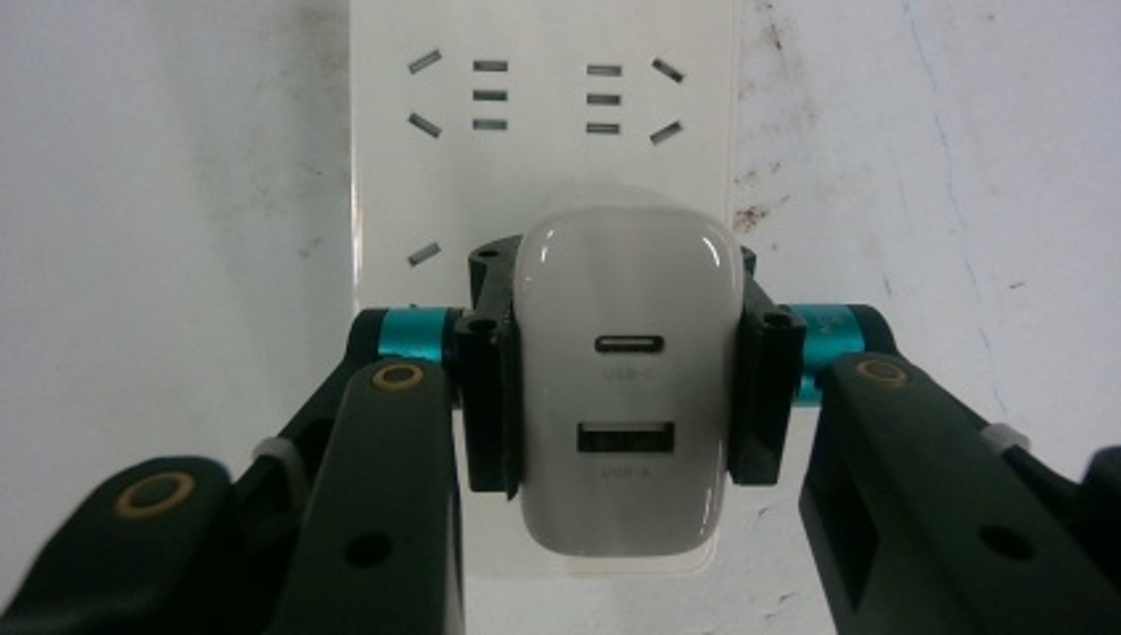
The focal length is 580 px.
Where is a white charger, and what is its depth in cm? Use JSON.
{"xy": [627, 398], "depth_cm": 9.1}
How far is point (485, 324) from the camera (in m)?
0.087
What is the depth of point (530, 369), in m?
0.091
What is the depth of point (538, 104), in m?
0.127
